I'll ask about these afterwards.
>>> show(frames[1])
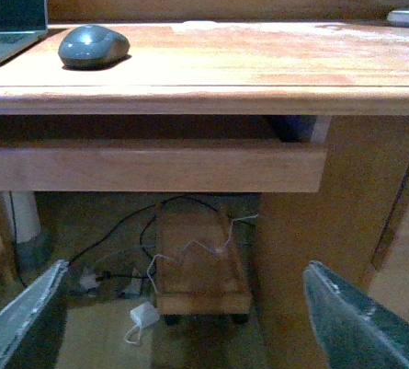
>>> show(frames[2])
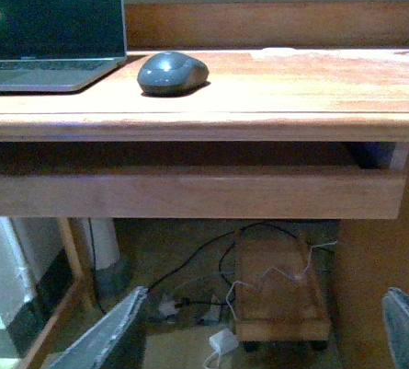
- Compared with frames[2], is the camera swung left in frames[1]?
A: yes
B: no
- B
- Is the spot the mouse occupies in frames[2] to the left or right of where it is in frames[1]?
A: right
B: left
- A
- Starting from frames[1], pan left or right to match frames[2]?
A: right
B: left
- B
